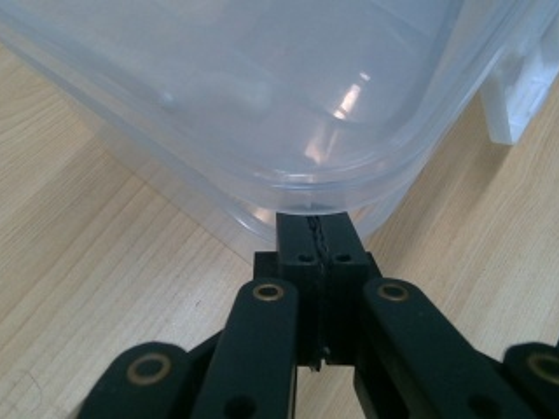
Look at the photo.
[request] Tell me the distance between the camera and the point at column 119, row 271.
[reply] I'd say 21.3 centimeters.
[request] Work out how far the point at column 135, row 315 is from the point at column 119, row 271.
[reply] It comes to 2.7 centimeters.
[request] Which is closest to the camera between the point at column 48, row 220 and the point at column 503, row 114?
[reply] The point at column 503, row 114, I think.
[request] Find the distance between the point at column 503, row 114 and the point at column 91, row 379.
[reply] Best guess: 24.5 centimeters.
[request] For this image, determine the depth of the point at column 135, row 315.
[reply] 20.5 centimeters or so.
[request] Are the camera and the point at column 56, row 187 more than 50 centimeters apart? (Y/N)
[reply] N
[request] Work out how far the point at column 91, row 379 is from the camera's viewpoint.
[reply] Approximately 19.3 centimeters.
